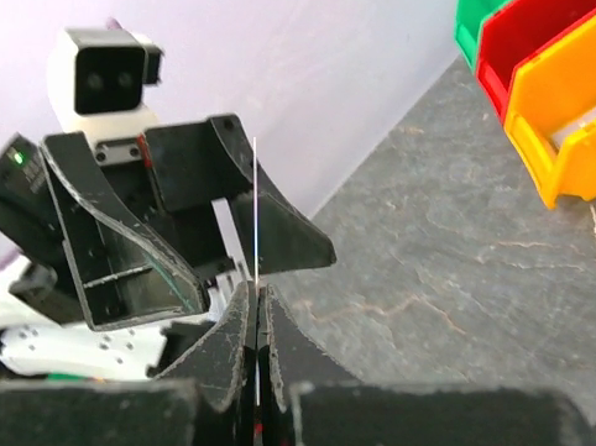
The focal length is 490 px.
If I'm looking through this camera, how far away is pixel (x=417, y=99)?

Maybe 28.3 in.

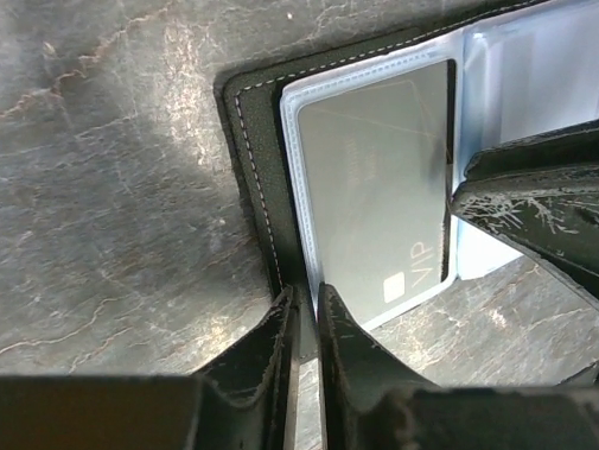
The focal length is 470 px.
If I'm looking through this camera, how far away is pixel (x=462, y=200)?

Maybe 5.7 in.

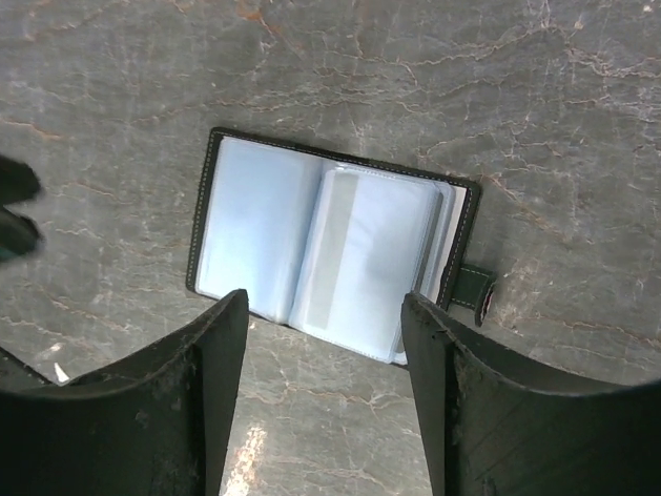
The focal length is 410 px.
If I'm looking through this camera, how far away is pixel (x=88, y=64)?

Maybe 11.0 in.

